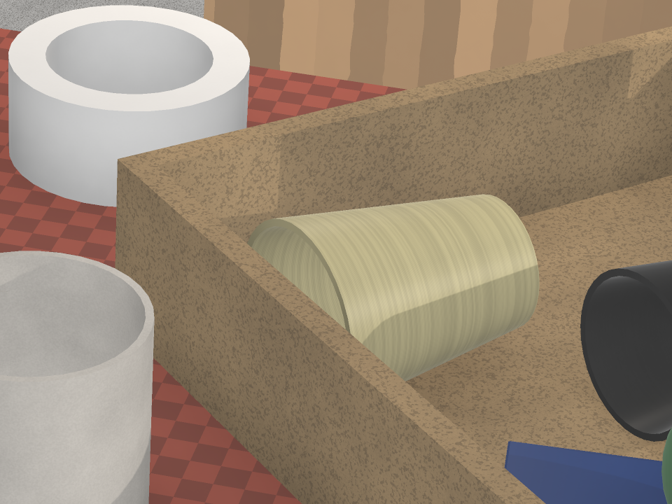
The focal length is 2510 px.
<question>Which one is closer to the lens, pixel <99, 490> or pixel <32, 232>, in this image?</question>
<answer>pixel <99, 490></answer>
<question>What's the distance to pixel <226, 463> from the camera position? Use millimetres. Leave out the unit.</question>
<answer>952</answer>
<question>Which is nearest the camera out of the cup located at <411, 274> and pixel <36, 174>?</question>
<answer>cup located at <411, 274></answer>
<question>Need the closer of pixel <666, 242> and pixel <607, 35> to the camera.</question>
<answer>pixel <666, 242></answer>
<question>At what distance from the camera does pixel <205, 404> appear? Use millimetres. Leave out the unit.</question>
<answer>982</answer>
